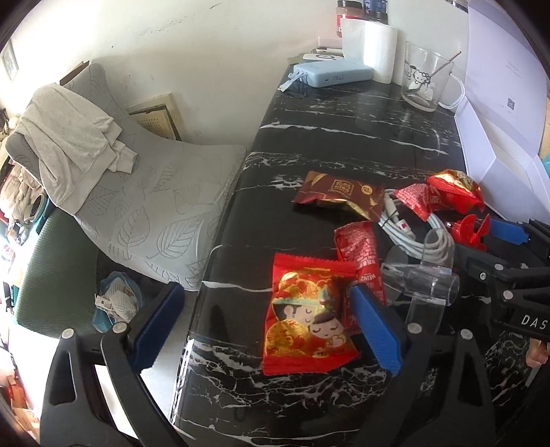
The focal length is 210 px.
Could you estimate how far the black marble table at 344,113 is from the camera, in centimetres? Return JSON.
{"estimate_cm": 24.1}
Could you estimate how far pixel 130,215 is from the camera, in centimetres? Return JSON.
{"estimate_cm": 52.5}
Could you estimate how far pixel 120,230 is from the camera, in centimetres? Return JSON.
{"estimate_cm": 49.7}
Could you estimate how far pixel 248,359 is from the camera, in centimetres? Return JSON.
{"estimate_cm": 11.2}
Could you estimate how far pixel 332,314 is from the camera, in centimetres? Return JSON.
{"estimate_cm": 9.8}
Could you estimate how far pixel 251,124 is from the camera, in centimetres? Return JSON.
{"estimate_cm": 67.6}
